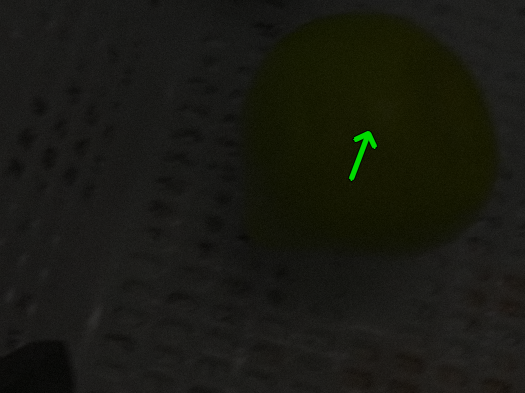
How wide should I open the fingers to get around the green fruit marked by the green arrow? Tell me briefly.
7.1 centimetres, roughly.
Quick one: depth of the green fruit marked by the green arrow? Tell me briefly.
That's 24.0 centimetres.
